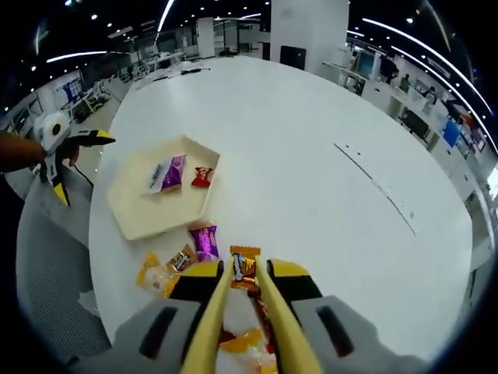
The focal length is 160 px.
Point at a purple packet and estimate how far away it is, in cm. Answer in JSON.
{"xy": [203, 231], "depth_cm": 20.5}
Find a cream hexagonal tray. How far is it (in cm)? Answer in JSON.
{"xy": [144, 216], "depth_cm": 22.9}
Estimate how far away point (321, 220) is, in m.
0.229
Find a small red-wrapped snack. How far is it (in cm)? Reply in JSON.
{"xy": [201, 181], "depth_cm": 25.7}
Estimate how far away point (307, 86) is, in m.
0.621
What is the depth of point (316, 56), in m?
1.790
